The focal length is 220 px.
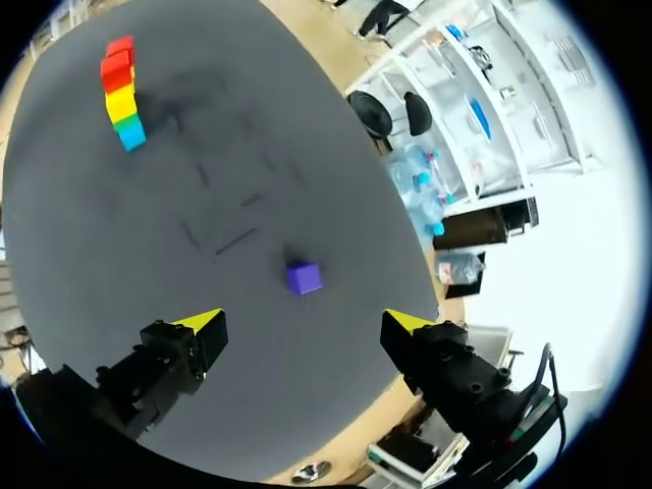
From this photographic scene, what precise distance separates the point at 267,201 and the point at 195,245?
10.3 centimetres

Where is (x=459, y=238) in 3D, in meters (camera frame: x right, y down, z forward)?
(1.194, 0.013, 1.440)

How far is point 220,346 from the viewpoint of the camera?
0.09 m

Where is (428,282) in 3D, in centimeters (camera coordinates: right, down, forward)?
(24.6, 9.6, 40.1)

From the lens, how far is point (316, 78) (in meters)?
0.33

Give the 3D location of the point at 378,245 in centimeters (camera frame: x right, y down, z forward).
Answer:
(10.9, 1.3, 34.0)

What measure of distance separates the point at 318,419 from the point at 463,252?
5.836 feet

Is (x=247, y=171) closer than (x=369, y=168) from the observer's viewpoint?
Yes

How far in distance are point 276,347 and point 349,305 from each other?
122 millimetres

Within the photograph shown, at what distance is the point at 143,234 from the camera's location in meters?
0.19

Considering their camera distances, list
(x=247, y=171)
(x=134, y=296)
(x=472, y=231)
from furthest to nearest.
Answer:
1. (x=472, y=231)
2. (x=247, y=171)
3. (x=134, y=296)

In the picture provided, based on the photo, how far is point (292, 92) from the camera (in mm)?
299

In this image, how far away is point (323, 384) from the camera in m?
0.27

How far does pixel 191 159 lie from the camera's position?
0.722 feet

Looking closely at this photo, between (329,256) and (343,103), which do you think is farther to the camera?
(343,103)

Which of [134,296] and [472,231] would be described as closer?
[134,296]

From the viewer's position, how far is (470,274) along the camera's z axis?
1.34m

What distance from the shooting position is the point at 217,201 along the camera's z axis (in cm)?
23.2

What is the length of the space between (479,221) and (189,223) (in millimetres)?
1711

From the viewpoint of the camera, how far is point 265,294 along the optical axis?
0.25m

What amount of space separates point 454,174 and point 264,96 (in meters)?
1.51

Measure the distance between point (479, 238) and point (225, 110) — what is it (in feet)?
5.82

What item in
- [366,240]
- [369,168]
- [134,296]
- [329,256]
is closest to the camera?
[134,296]
